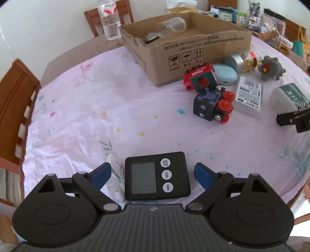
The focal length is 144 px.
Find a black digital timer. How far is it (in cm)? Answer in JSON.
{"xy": [156, 175], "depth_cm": 14.7}
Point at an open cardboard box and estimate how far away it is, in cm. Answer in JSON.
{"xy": [194, 52], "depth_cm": 20.5}
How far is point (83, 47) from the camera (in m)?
0.475
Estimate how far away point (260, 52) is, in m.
0.209
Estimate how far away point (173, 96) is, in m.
0.220
